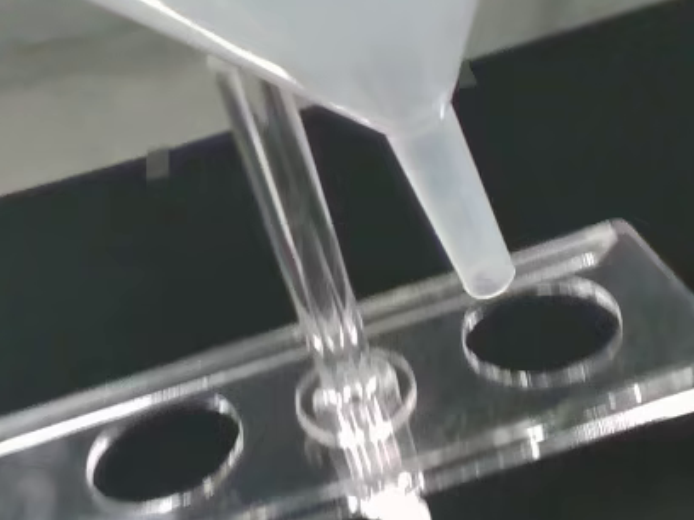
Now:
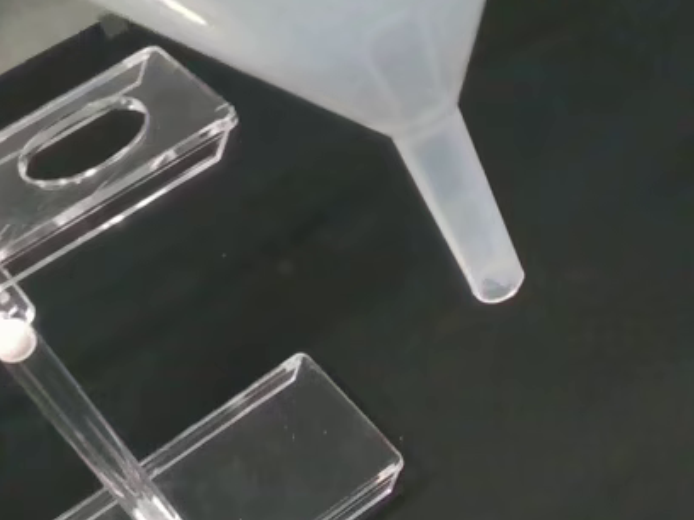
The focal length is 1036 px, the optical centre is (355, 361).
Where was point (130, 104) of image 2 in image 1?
[594, 294]
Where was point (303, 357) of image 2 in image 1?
out of view
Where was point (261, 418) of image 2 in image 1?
out of view
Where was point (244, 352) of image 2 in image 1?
[563, 502]
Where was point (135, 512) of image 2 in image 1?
out of view
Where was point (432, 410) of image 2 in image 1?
out of view
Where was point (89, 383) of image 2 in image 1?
hidden
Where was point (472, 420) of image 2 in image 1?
out of view
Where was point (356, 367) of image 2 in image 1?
out of view
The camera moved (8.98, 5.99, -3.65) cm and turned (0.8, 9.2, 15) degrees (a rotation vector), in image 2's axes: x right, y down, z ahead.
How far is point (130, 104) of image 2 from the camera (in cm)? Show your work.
Match in image 1: (594, 294)
Lens distortion: small
Without the rotation = (594, 294) rotated by (-0.8, -9.2, -15) degrees = (402, 273)
Parallax in x = 402 − 130 = 272 px
Pixels from centre = 402 − 355 = 47 px
Depth = (focal length × move right − pixels from centre × move ahead) ÷ parallax = (1036 × 8.98 − 47 × (-3.65)) ÷ 272 = (9303.28 − (-171.55)) ÷ 272 = 9474.83 ÷ 272 = 34.8 cm
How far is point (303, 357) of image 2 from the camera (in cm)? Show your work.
Match in image 1: out of view, so can't triangulate
Depth ≈ 50.4 cm
